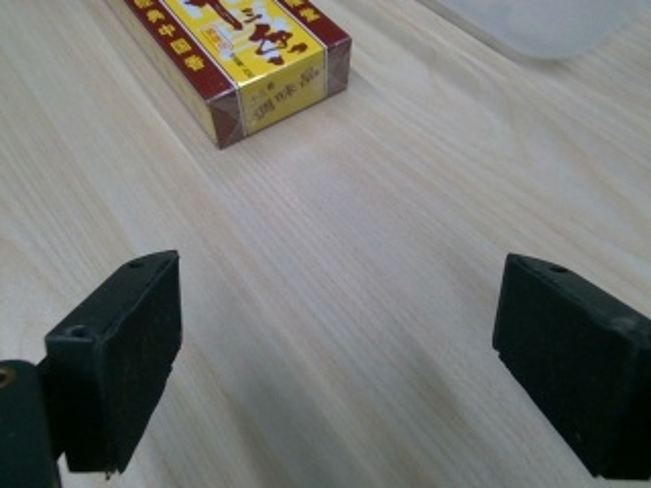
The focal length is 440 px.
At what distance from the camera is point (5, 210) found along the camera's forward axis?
144 mm

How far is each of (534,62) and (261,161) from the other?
123mm

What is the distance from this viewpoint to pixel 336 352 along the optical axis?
0.125 meters

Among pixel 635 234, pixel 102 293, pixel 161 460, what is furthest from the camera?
pixel 635 234

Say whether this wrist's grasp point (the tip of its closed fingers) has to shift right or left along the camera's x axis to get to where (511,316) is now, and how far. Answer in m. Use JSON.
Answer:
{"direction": "right", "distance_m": 0.037}

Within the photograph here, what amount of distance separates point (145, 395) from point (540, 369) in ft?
0.235

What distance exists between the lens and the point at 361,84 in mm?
180

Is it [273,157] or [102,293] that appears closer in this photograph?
[102,293]

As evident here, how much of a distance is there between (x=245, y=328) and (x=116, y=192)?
0.069 metres

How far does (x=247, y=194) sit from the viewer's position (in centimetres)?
15.1

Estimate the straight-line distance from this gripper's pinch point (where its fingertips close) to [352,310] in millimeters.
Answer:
24

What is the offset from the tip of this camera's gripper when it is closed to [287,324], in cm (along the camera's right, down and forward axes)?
(-1.2, 1.7, 1.6)

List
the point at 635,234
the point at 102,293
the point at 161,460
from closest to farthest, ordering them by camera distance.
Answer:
the point at 102,293 < the point at 161,460 < the point at 635,234

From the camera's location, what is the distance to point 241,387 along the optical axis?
11.9 cm

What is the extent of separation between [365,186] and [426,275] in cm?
3.8

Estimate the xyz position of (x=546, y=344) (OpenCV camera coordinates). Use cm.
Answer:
(4.0, 1.8, 8.3)

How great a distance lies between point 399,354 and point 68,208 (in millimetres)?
119

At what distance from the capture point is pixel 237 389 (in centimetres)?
11.9

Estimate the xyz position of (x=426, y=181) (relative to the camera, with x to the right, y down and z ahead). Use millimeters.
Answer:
(35, -22, 156)

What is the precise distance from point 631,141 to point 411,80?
0.274 feet

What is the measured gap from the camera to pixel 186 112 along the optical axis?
0.169 meters

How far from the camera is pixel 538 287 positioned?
8.5cm

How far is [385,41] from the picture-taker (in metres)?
0.194

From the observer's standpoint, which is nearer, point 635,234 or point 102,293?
point 102,293

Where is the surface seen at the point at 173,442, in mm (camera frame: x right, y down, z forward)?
(-39, 51, 111)

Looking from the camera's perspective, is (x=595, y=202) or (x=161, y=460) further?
(x=595, y=202)

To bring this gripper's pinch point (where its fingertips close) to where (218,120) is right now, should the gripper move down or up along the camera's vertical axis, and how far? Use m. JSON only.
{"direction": "up", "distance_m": 0.049}
